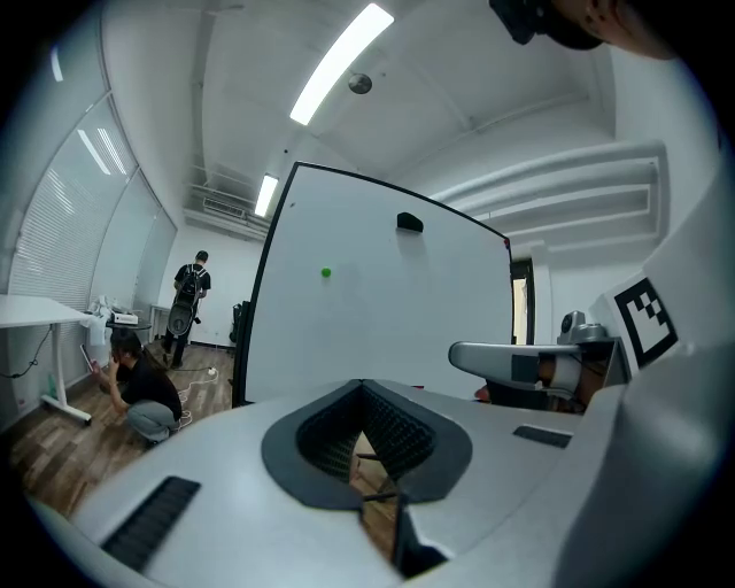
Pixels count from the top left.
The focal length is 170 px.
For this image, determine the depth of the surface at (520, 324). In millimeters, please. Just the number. 1242
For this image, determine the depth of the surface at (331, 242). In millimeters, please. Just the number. 580
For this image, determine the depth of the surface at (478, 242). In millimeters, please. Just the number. 788
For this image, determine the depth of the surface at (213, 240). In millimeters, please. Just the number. 3154
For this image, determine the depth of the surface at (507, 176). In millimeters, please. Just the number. 751
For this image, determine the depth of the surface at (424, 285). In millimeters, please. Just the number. 658
